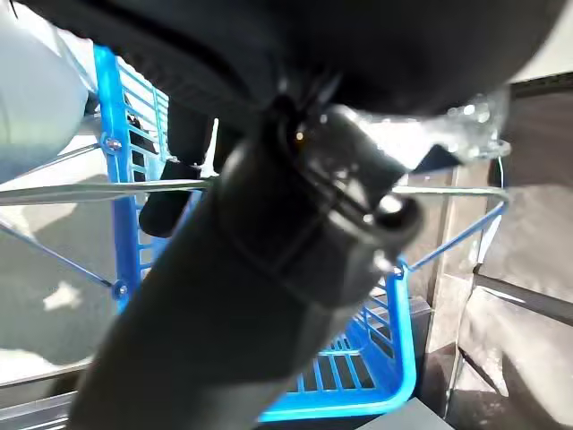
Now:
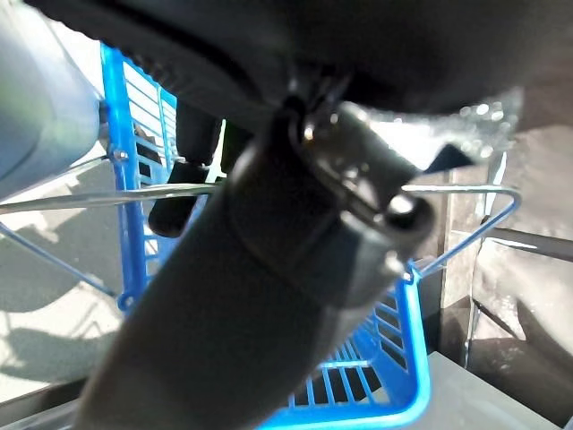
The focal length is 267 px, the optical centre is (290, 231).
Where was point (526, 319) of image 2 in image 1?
[511, 375]
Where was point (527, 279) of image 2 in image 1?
[515, 333]
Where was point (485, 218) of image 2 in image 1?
[478, 265]
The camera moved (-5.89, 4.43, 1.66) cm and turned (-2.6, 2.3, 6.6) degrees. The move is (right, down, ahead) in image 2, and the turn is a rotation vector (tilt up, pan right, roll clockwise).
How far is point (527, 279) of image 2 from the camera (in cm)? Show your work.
Same point in image 1: (515, 333)
Lens distortion: small
Without the rotation = (515, 333) rotated by (2.6, -2.3, -6.6) degrees = (503, 292)
Disparity in x = 503 - 527 = -24 px
Pixels from centre = 503 - 290 = 213 px
Depth = (focal length × move right - pixels from centre × move ahead) / disparity = (267 × (-5.89) - 213 × 1.66) / (-24) = (-1572.63 - 353.58) / (-24) = -1926.21 / (-24) = 80.3 cm
